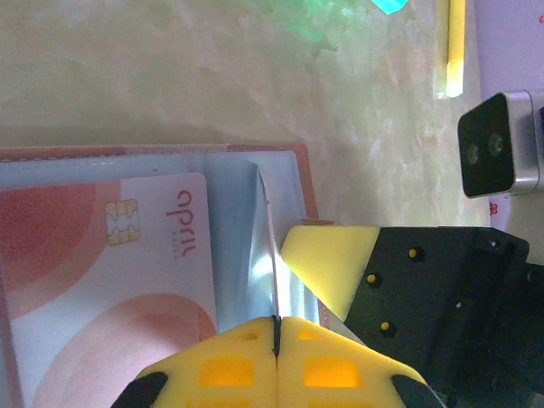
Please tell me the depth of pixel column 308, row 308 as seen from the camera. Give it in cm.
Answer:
Depth: 16.5 cm.
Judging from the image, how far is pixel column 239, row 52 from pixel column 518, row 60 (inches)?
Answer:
Best guess: 21.2 in.
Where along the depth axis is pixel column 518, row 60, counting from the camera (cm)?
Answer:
51.2 cm or so.
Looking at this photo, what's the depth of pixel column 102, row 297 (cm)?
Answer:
About 9.6 cm from the camera.
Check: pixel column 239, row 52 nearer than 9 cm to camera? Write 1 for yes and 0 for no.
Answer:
0
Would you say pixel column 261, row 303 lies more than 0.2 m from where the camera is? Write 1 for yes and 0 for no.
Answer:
0
